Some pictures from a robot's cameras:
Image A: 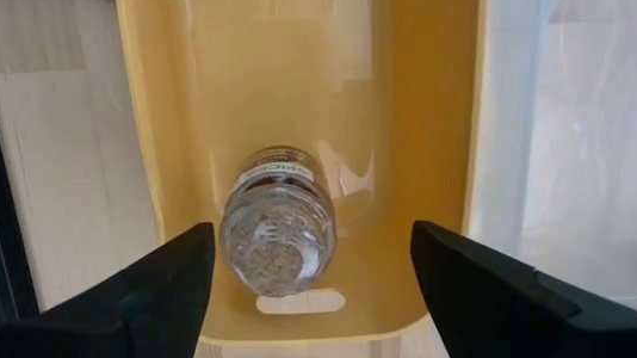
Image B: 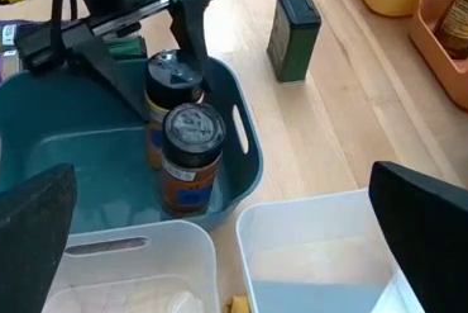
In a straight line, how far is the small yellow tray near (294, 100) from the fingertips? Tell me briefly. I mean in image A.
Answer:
2.9 inches from the fingertips.
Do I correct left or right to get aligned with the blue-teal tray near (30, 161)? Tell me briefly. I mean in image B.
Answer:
Going by the photo, left.
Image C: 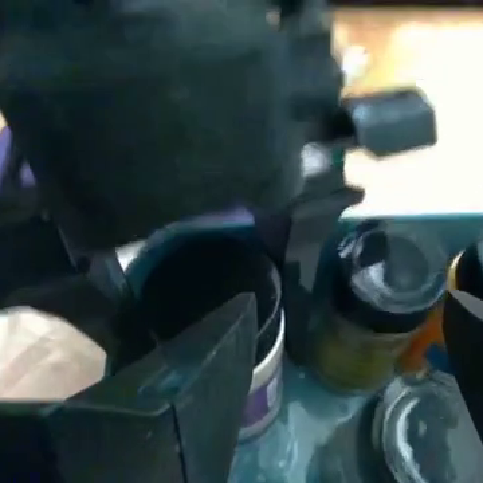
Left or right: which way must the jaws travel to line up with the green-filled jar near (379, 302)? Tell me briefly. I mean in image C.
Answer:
Hmm, right.
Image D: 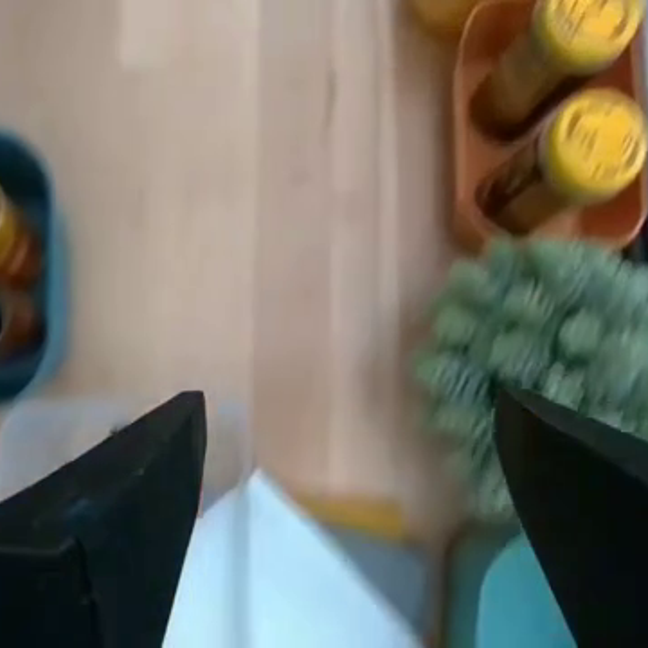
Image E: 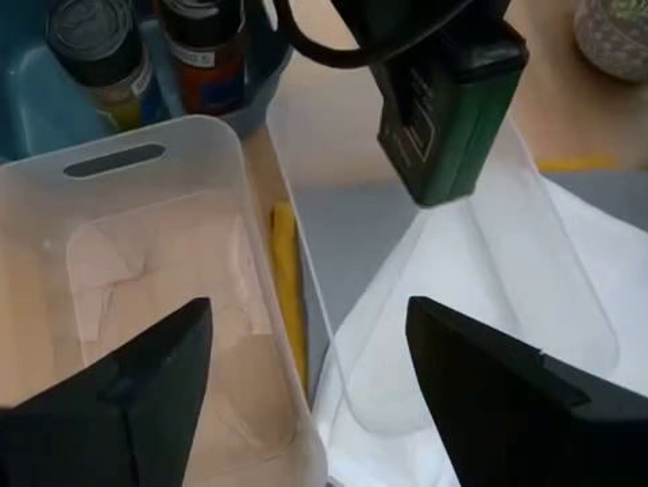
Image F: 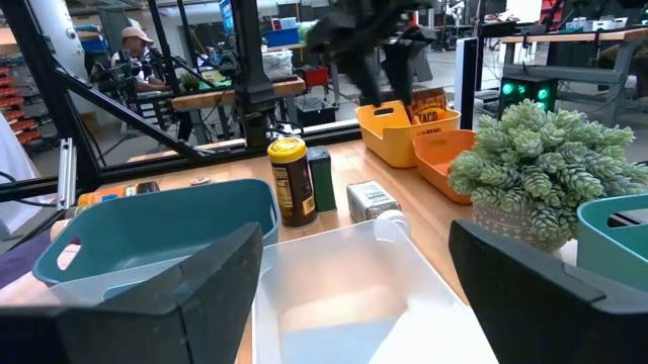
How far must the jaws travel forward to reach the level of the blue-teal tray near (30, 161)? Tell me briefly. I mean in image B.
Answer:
About 9.7 inches.
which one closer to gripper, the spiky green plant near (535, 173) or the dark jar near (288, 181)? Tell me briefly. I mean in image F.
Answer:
the spiky green plant
